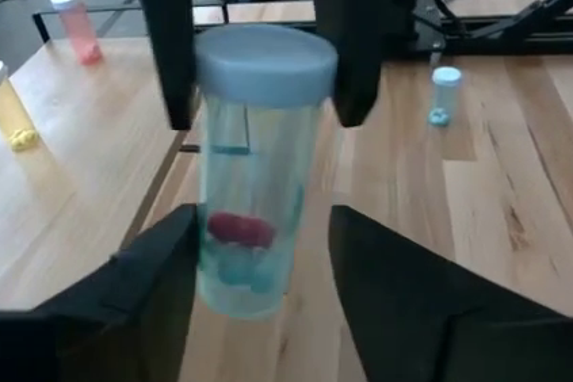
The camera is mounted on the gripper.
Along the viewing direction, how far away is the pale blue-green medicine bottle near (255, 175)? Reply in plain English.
The camera sees the pale blue-green medicine bottle near (255, 175) at a depth of 9.6 cm.
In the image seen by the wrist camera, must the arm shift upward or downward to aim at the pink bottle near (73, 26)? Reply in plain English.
In the gripper's camera frame, the direction toward the pink bottle near (73, 26) is up.
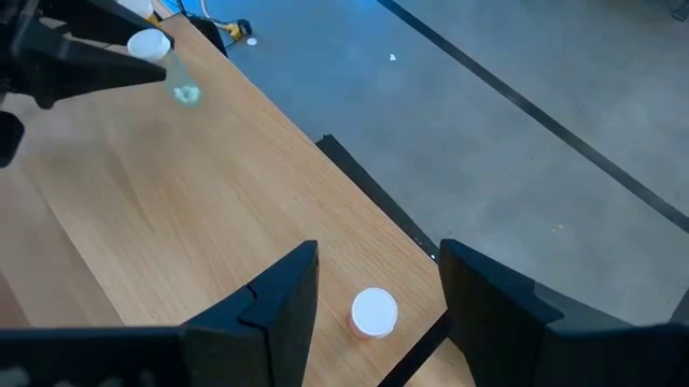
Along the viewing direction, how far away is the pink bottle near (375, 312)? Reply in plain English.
The camera sees the pink bottle near (375, 312) at a depth of 19.7 cm.
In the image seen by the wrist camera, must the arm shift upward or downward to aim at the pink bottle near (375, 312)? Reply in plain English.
In the gripper's camera frame, the direction toward the pink bottle near (375, 312) is down.
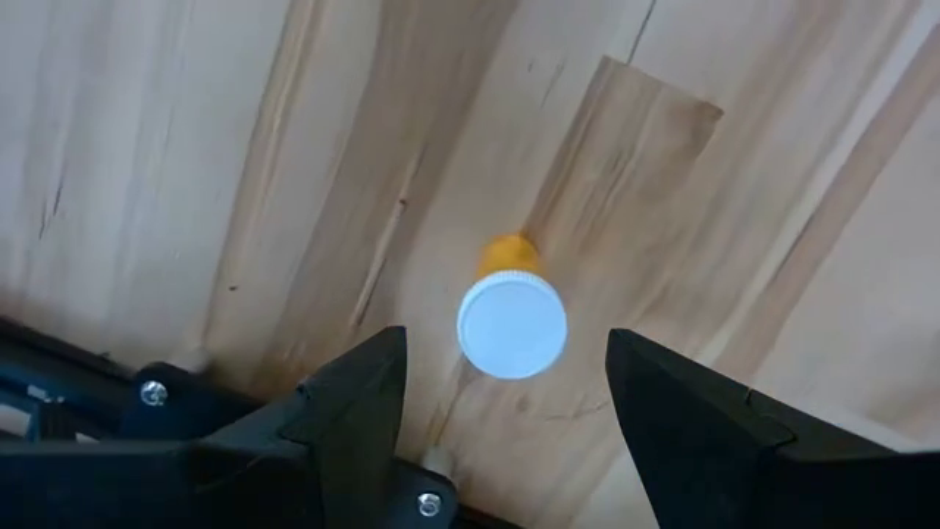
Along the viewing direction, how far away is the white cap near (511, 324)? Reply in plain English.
The camera sees the white cap near (511, 324) at a depth of 13.0 cm.
